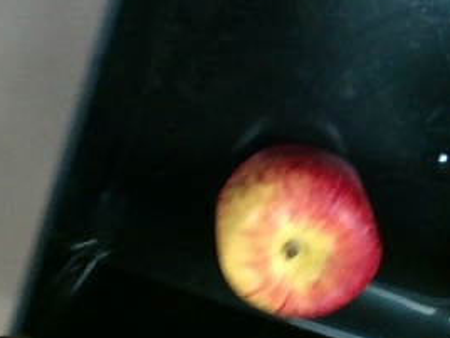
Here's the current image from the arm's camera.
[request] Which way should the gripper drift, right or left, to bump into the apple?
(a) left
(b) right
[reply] b
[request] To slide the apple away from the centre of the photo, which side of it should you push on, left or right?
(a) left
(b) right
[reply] a
